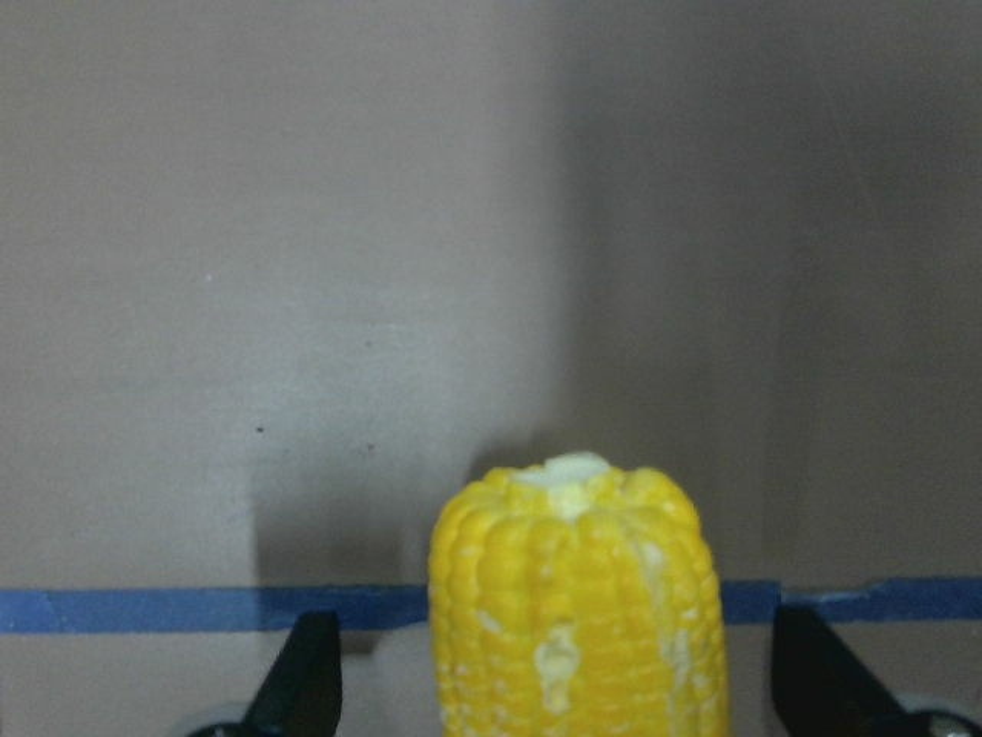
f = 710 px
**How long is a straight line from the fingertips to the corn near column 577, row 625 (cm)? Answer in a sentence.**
Measured at the fingertips, my distance to the corn near column 577, row 625 is 5.9 cm.

